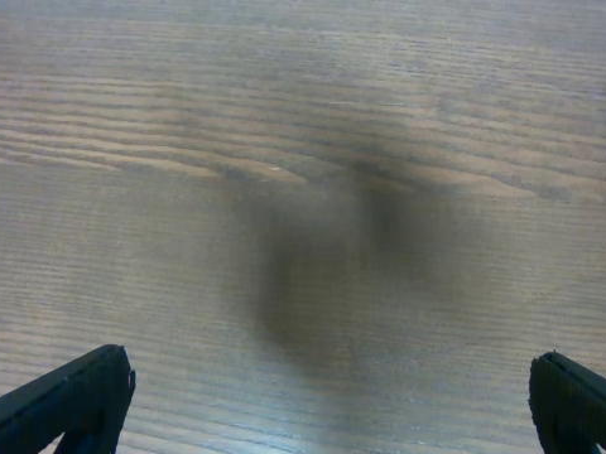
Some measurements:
Is the spot at (x=592, y=27) more than 10 cm from where the picture was taken? (Y/N) -> Y
Give me the depth of the spot at (x=190, y=62). Answer in centimeters. Just the number. -> 33.9
I'd like the distance from the camera to the spot at (x=159, y=63). Answer in centimeters. Just the number. -> 34.1
